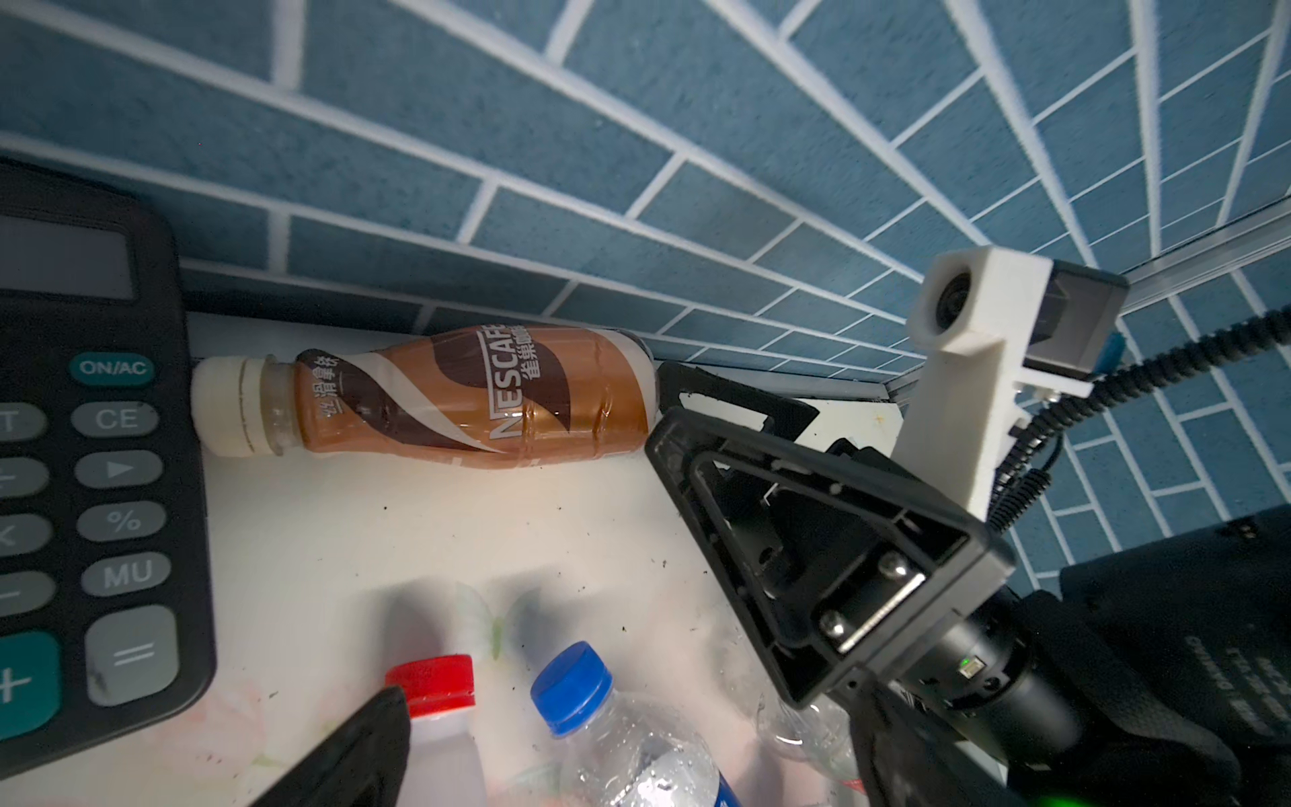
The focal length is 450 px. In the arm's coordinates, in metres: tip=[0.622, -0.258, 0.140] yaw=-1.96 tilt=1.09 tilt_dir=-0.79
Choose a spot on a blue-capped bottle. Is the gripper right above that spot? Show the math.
Blue-capped bottle: at (639, 760)
Where the gripper would land: (467, 702)
Offset right in the picture ≈ 0.069 m
Offset up in the picture ≈ -0.019 m
Picture right, in the arm's axes = (cos(yaw), sin(yaw)) = (cos(-1.96), sin(-1.96)) = (-0.379, -0.925)
Picture up, in the arm's axes = (-sin(yaw), cos(yaw)) = (0.925, -0.379)
Move = offset right · picture right + offset up · picture up = 0.069 · (-0.379, -0.925) + (-0.019) · (0.925, -0.379) = (-0.044, -0.057) m
Goal = tip + move = (0.622, -0.258) + (-0.044, -0.057) = (0.578, -0.315) m
Distance to move = √((-0.044)² + (-0.057)²) = 0.072 m
Lined up (within 0.02 m)? 0.072 ≥ 0.02, so no
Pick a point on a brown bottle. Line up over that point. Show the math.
Brown bottle: at (491, 396)
Where the gripper would land: (467, 702)
Offset right in the picture ≈ -0.018 m (measured in the arm's xy plane; from this camera angle, the point appears right of the landing spot)
Offset up in the picture ≈ 0.095 m
Picture right, in the arm's axes = (cos(yaw), sin(yaw)) = (cos(-1.96), sin(-1.96)) = (-0.379, -0.925)
Picture up, in the arm's axes = (-sin(yaw), cos(yaw)) = (0.925, -0.379)
Move = offset right · picture right + offset up · picture up = -0.018 · (-0.379, -0.925) + 0.095 · (0.925, -0.379) = (0.095, -0.019) m
Goal = tip + move = (0.622, -0.258) + (0.095, -0.019) = (0.717, -0.277) m
Distance to move = √(0.095² + (-0.019)²) = 0.097 m
Already lined up (within 0.02 m)? 0.097 ≥ 0.02, so no
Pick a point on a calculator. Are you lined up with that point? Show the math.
Calculator: at (105, 561)
Where the gripper would land: (467, 702)
Offset right in the picture ≈ -0.105 m
Offset up in the picture ≈ 0.034 m
Picture right, in the arm's axes = (cos(yaw), sin(yaw)) = (cos(-1.96), sin(-1.96)) = (-0.379, -0.925)
Picture up, in the arm's axes = (-sin(yaw), cos(yaw)) = (0.925, -0.379)
Move = offset right · picture right + offset up · picture up = -0.105 · (-0.379, -0.925) + 0.034 · (0.925, -0.379) = (0.071, 0.084) m
Goal = tip + move = (0.622, -0.258) + (0.071, 0.084) = (0.693, -0.174) m
Distance to move = √(0.071² + 0.084²) = 0.110 m
Lined up (within 0.02 m)? 0.110 ≥ 0.02, so no
